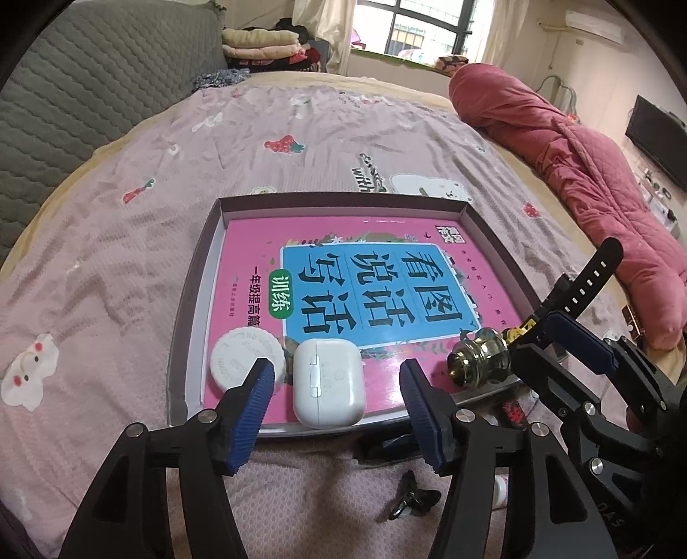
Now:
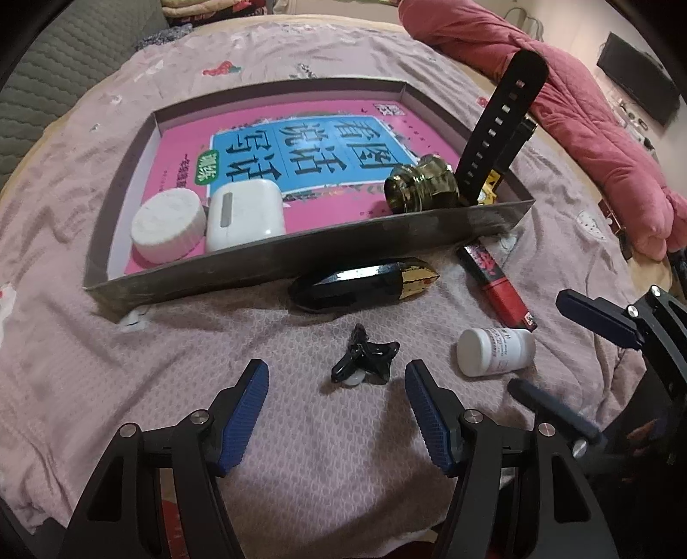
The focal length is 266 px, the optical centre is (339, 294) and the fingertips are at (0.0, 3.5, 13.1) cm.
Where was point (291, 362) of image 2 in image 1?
[355, 498]
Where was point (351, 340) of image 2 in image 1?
[403, 483]
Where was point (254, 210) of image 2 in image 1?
[342, 383]
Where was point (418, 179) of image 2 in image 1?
[478, 357]
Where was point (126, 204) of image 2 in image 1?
[196, 320]
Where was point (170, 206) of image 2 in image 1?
[251, 351]
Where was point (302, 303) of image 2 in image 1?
[372, 459]
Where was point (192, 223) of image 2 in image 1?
[277, 379]
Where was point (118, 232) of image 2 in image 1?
[191, 353]
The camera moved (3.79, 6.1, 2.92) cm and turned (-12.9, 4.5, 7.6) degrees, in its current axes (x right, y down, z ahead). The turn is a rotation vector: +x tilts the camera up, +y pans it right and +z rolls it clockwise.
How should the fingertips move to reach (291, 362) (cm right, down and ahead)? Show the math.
Match in image 1: (355, 498)
Lens distortion: too large to triangulate
Depth by eye ≈ 12.7 cm
Right of the camera = (x - centre x) × depth / focal length = (291 - 339) × 12.7 / 266 = -2.3 cm
Down from the camera = (y - centre y) × depth / focal length = (362 - 294) × 12.7 / 266 = 3.2 cm
From the fingertips = (right, down, depth) - fingertips = (-2.3, 3.2, 12.7) - (0.0, 3.5, 13.1) = (-2.3, -0.3, -0.4) cm
Would the fingertips close on that exact spot? maybe
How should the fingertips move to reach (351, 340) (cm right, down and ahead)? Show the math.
Match in image 1: (403, 483)
Lens distortion: too large to triangulate
Depth by eye ≈ 13.8 cm
Right of the camera = (x - centre x) × depth / focal length = (351 - 339) × 13.8 / 266 = 0.6 cm
Down from the camera = (y - centre y) × depth / focal length = (340 - 294) × 13.8 / 266 = 2.4 cm
From the fingertips = (right, down, depth) - fingertips = (0.6, 2.4, 13.8) - (0.0, 3.5, 13.1) = (0.6, -1.1, 0.7) cm
Would the fingertips close on that exact spot? maybe
